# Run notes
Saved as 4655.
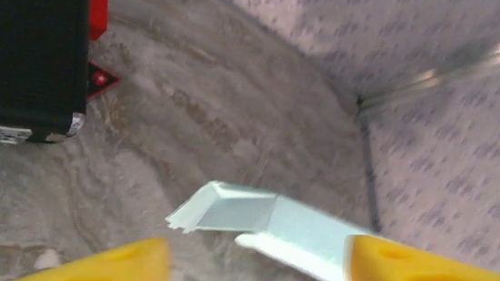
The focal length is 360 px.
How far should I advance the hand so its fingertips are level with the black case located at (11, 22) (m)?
0.223

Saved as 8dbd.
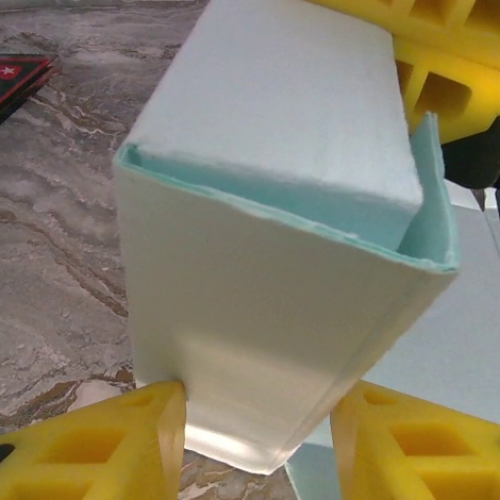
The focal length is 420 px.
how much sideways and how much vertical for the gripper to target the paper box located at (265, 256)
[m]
right 0.001; up 0.045

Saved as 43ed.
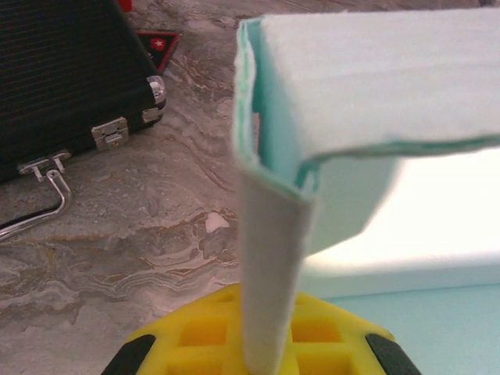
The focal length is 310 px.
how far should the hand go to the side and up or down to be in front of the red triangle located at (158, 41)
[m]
left 0.101; up 0.073

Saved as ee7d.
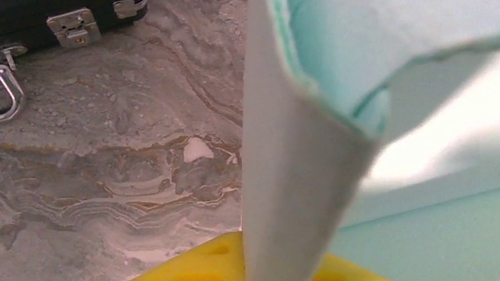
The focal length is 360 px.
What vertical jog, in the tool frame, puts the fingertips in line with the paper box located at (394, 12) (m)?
up 0.064

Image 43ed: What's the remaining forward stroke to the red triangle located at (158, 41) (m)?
0.272

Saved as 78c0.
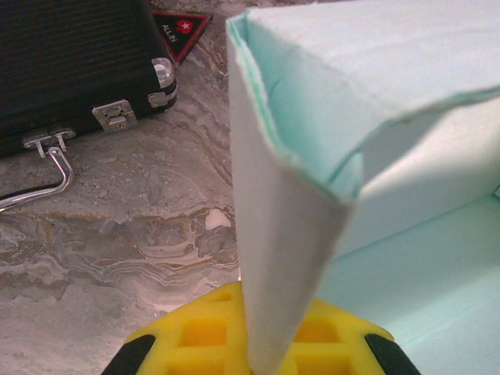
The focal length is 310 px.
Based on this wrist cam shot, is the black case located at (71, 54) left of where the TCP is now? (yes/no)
Yes.

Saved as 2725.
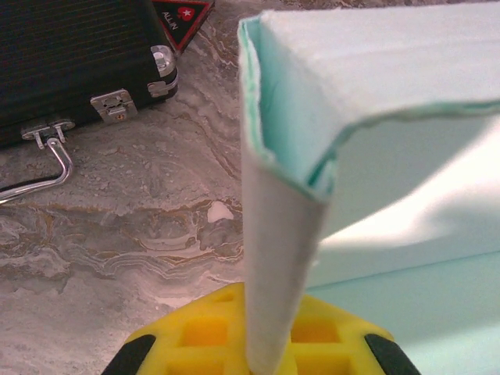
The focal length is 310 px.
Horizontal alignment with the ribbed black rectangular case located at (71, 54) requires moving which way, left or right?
left

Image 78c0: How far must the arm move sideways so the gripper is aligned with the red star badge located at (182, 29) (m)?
left 0.073

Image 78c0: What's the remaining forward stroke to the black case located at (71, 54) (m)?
0.157

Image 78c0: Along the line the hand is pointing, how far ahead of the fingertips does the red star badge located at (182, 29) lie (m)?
0.261

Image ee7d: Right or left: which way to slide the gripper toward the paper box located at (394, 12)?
right

